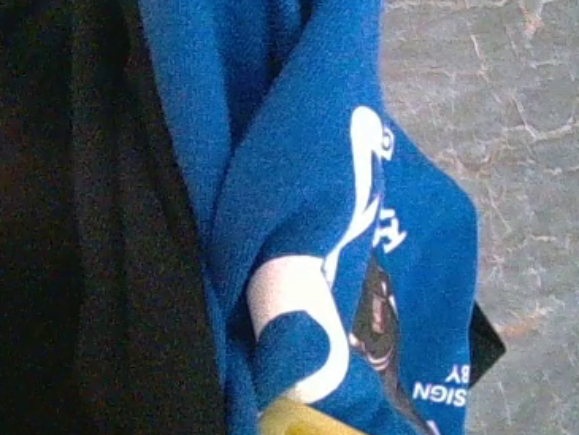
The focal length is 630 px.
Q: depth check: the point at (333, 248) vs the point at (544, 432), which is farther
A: That would be the point at (544, 432).
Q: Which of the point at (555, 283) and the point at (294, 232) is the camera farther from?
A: That's the point at (555, 283).
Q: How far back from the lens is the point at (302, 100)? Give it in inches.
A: 3.1 inches.
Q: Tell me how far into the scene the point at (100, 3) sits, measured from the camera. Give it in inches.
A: About 3.3 inches from the camera.
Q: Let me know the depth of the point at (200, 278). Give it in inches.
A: Estimated at 2.8 inches.
